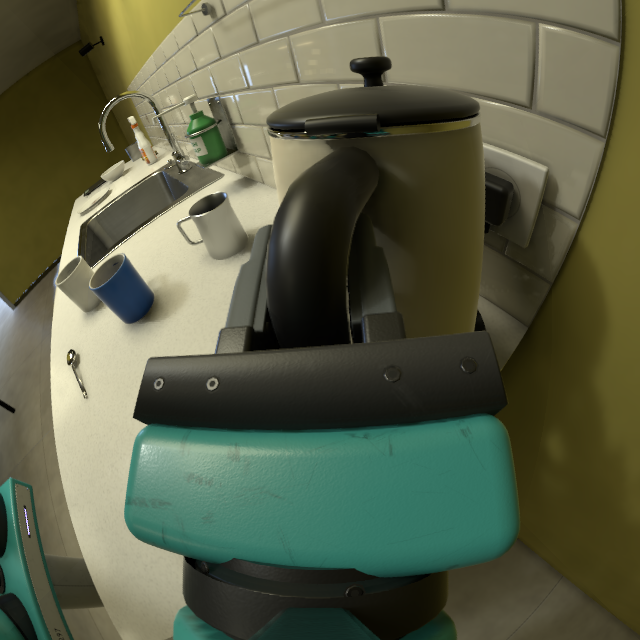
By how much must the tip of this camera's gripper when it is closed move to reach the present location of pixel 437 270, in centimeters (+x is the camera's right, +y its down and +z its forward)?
(6.0, 0.5, 1.2)

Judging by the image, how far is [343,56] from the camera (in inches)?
9.24

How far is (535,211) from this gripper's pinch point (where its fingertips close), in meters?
0.202

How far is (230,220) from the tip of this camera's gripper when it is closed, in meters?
0.367

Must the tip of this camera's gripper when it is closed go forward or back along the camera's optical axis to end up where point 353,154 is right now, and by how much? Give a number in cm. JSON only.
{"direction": "back", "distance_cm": 3.2}

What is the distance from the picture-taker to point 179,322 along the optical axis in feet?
1.336

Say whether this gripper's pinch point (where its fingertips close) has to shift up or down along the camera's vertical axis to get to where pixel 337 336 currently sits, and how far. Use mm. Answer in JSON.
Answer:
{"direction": "down", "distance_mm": 35}

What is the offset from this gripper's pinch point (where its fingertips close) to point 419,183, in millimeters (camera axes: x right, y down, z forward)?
(42, -27, -19)

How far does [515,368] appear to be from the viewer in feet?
1.157

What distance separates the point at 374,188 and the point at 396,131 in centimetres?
2.5

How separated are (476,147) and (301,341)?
0.397 ft

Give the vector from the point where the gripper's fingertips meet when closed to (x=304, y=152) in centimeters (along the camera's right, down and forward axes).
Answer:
(-0.6, -4.3, -1.3)

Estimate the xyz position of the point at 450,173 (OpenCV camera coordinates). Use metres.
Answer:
(0.056, -0.063, 0.109)

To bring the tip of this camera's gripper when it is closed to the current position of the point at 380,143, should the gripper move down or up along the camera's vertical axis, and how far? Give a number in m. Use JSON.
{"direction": "up", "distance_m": 0.039}

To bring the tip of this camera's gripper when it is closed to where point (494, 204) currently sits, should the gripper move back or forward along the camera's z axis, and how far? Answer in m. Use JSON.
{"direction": "forward", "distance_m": 0.072}

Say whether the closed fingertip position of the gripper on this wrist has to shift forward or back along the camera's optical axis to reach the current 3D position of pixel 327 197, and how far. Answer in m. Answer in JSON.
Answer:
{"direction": "back", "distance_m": 0.052}

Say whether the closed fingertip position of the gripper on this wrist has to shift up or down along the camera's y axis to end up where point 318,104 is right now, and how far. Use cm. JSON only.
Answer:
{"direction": "up", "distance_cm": 6.7}

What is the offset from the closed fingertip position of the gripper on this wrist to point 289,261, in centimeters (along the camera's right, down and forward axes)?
(-0.8, 1.5, -5.3)

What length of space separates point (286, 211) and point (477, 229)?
11.5 cm

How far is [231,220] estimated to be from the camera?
1.450 ft
